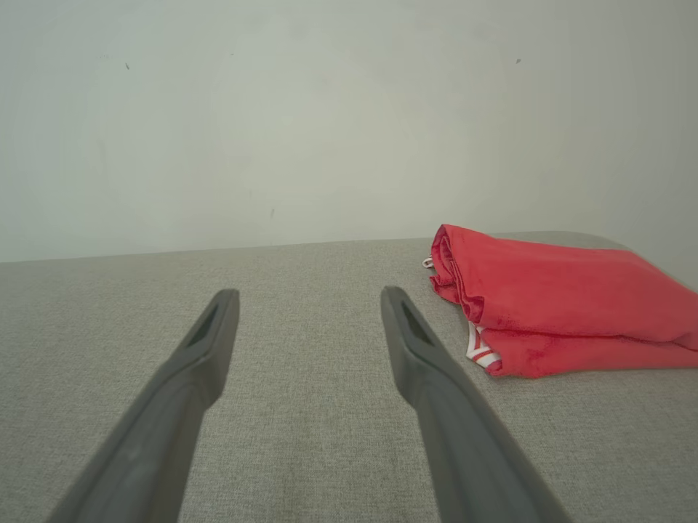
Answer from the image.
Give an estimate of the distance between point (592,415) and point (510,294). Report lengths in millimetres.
94 millimetres
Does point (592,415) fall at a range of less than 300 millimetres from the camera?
yes
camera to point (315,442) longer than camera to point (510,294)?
no
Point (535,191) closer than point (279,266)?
no
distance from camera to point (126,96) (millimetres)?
547 millimetres
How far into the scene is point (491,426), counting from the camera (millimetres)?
67 millimetres
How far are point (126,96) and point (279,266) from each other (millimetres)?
404 millimetres
